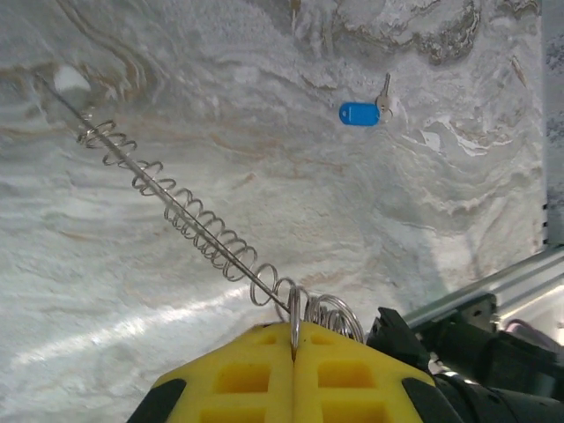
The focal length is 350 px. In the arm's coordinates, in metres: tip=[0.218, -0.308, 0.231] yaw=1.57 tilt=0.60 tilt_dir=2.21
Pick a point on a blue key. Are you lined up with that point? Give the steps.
Blue key: at (353, 114)
Spot straight below the gripper: (165, 231)
Error right in the picture ≈ 0.183 m
Error up in the picture ≈ 0.106 m
Picture right, in the arm's axes = (cos(yaw), sin(yaw)) = (cos(1.57), sin(1.57)) = (0.001, 1.000)
Picture up, in the arm's axes = (-sin(yaw), cos(yaw)) = (-1.000, 0.001)
Move = error right · picture right + error up · picture up = 0.183 · (0.001, 1.000) + 0.106 · (-1.000, 0.001) = (-0.106, 0.183) m
New position = tip + move = (0.218, -0.308) + (-0.106, 0.183) = (0.112, -0.125) m
Distance to move = √((-0.106)² + 0.183²) = 0.211 m
Lined up (within 0.02 m)? 0.211 ≥ 0.02, so no
